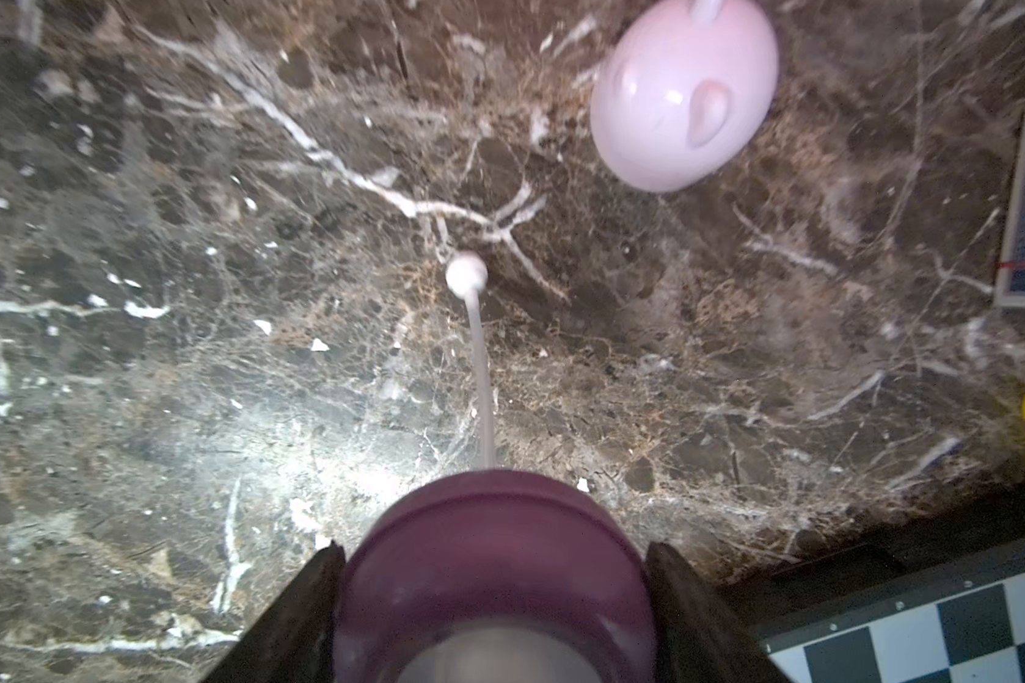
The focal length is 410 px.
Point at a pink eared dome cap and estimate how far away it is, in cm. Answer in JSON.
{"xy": [685, 83], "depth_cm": 14.7}
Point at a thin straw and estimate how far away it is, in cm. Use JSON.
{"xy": [482, 387], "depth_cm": 20.7}
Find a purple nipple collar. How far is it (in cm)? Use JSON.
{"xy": [494, 522], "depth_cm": 7.4}
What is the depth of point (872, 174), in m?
0.197
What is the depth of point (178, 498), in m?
0.211
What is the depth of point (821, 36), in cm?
19.0
